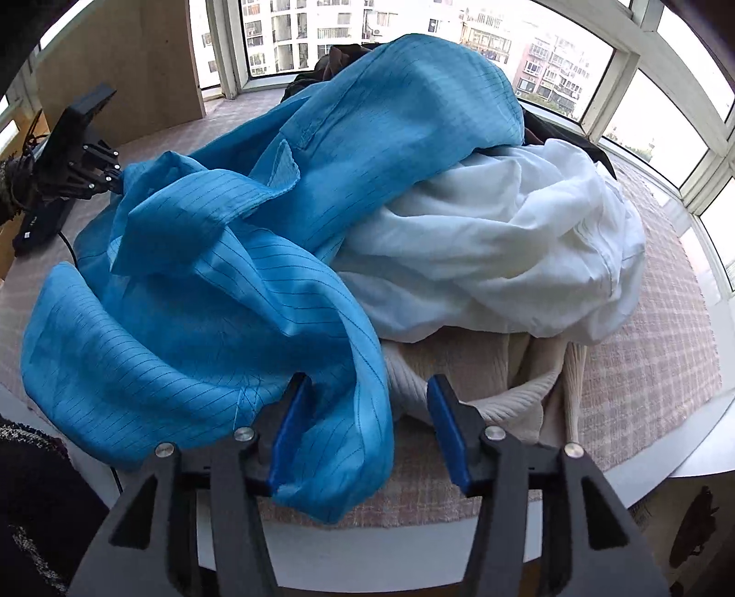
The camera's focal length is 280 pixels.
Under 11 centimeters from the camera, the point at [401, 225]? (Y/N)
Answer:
N
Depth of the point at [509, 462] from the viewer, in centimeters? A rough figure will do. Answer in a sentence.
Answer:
In camera coordinates, the point at [509, 462] has a depth of 6 centimeters.
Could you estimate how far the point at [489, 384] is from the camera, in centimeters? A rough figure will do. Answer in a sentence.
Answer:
The camera sees the point at [489, 384] at a depth of 17 centimeters.
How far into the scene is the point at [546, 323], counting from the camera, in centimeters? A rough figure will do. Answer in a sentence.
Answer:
The point at [546, 323] lies at roughly 14 centimeters from the camera.
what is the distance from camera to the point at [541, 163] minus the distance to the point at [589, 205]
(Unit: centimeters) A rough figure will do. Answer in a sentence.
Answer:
From the camera, the point at [541, 163] is more distant than the point at [589, 205] by 2 centimeters.
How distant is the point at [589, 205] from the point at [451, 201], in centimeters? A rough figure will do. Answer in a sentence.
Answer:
From the point at [451, 201] to the point at [589, 205] it is 10 centimeters.
